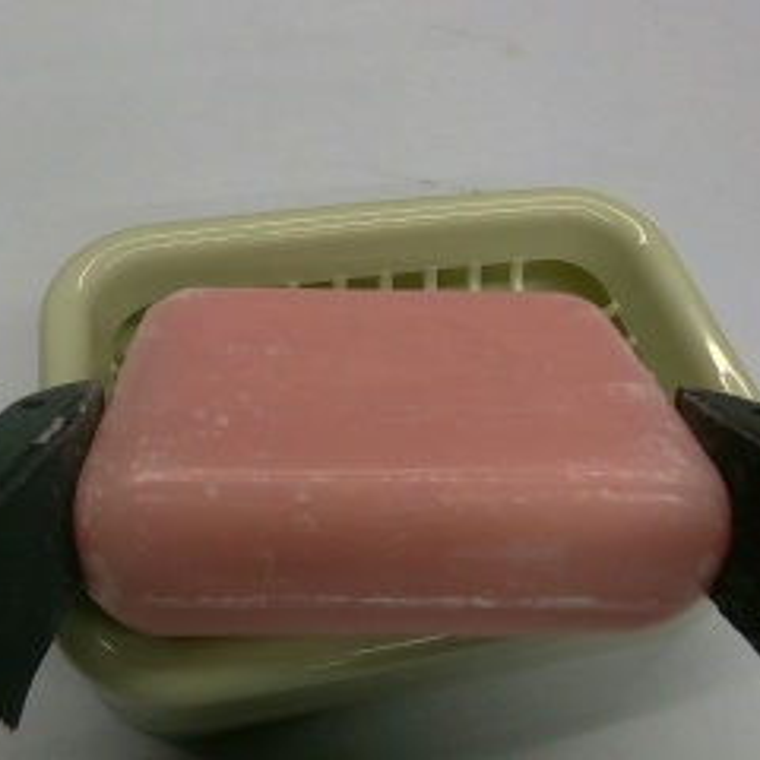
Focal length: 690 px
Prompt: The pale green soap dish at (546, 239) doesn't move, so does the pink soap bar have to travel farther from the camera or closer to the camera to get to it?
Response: Farther.

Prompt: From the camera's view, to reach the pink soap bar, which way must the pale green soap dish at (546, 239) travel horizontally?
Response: Left.

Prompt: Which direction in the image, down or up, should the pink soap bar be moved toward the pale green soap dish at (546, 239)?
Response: Up.

